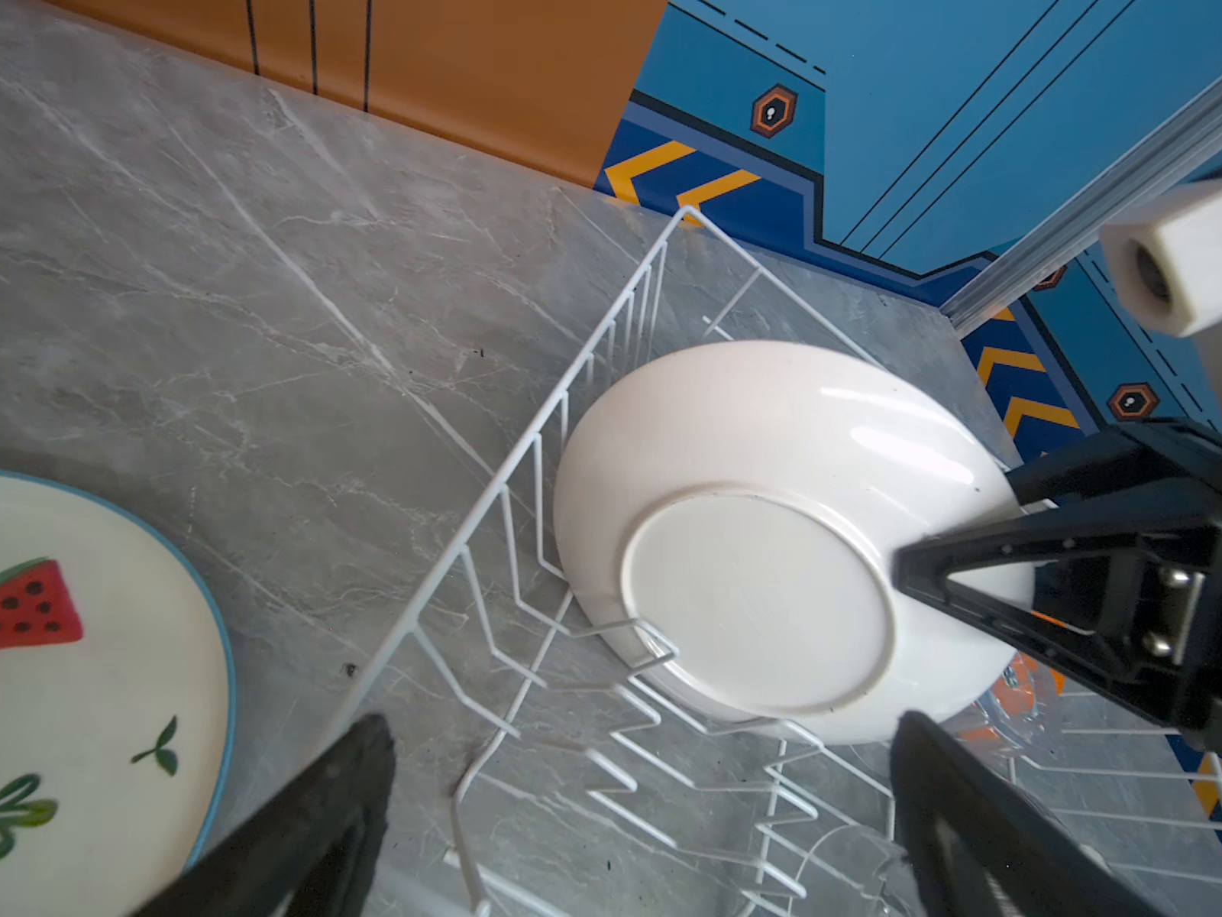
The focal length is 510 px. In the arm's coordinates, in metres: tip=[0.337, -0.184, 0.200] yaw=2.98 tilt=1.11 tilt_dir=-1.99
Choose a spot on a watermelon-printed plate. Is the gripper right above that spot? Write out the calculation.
Watermelon-printed plate: at (81, 654)
Where the gripper would land: (452, 788)
Offset right in the image: about -0.142 m
Offset up in the image: about 0.040 m
Image right, in the arm's axes = (cos(yaw), sin(yaw)) = (cos(2.98), sin(2.98)) = (-0.987, 0.161)
Image up, in the arm's axes = (-sin(yaw), cos(yaw)) = (-0.161, -0.987)
Move = offset right * image right + offset up * image up = -0.142 * (-0.987, 0.161) + 0.040 * (-0.161, -0.987) = (0.134, -0.062) m
Target = tip + move = (0.337, -0.184) + (0.134, -0.062) = (0.471, -0.246) m
Distance to move = sqrt(0.134^2 + (-0.062)^2) = 0.148 m
Lined up (within 0.02 m)? 0.148 >= 0.02, so no
